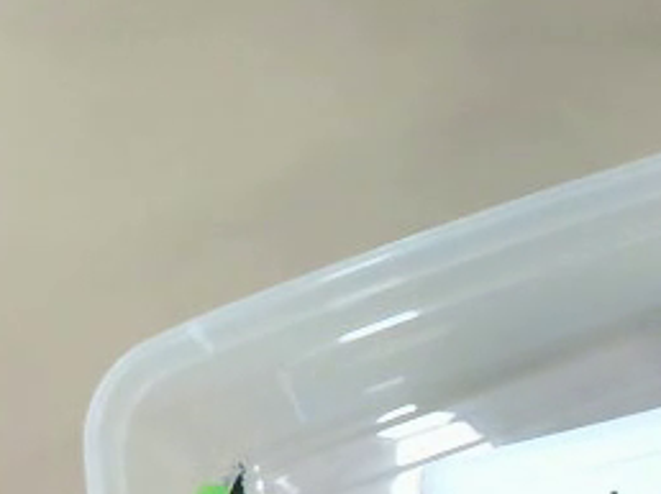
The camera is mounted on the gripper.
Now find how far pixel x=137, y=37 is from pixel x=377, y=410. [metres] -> 0.298 m.
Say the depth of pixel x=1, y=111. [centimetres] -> 57.0 cm.
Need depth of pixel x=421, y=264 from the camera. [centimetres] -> 33.4 cm.
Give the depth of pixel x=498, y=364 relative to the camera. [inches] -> 15.5 in.
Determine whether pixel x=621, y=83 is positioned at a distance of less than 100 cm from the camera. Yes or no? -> Yes.
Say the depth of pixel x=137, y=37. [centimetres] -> 56.7 cm.
